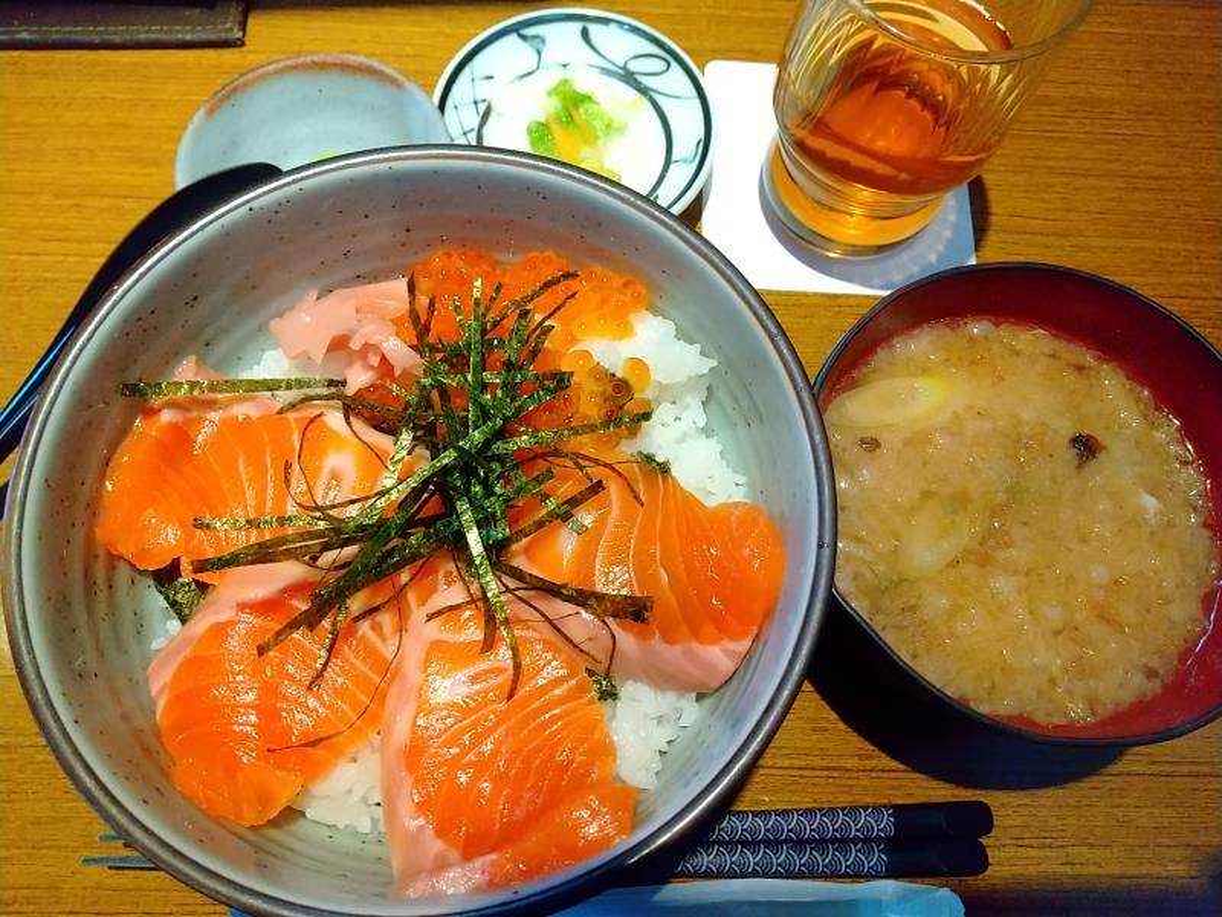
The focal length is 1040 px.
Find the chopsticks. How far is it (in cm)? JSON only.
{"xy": [802, 844], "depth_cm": 24.1}
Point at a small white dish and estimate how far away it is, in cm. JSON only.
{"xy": [306, 115], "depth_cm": 32.6}
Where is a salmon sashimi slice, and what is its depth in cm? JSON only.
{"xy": [492, 754], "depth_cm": 21.0}
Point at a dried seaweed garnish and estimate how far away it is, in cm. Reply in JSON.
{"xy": [452, 474], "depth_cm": 22.6}
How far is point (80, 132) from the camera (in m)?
0.32
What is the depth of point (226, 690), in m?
0.21
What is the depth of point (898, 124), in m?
0.28
